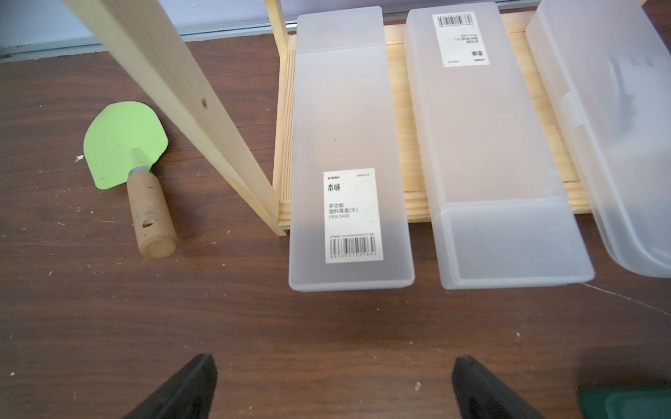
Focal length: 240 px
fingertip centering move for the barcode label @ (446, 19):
Right 3.4 inches, up 5.5 inches.
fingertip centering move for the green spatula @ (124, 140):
Left 8.1 inches, up 2.1 inches.
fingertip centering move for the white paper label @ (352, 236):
Right 0.4 inches, up 0.8 inches.
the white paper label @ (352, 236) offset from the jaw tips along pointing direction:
2.2 inches.
